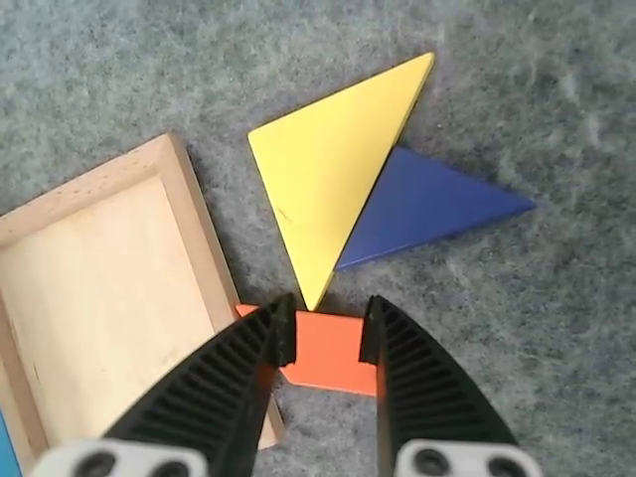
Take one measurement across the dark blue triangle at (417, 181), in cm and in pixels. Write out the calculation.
Real size ~ 3.1 cm
Edge pixels: (408, 149), (436, 240)
Size in pixels = sqrt((436 - 408)**2 + (240 - 149)**2) = 95 px
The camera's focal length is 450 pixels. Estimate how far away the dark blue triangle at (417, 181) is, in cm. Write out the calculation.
Distance = focal length * real size / size in pixels = 450 * 3.1 / 95 = 14.7 cm
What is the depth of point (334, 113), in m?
0.155
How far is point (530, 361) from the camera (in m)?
0.148
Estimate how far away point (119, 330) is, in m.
0.188
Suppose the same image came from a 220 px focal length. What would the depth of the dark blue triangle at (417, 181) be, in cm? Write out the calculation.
Distance = focal length * real size / size in pixels = 220 * 3.1 / 95 = 7.2 cm
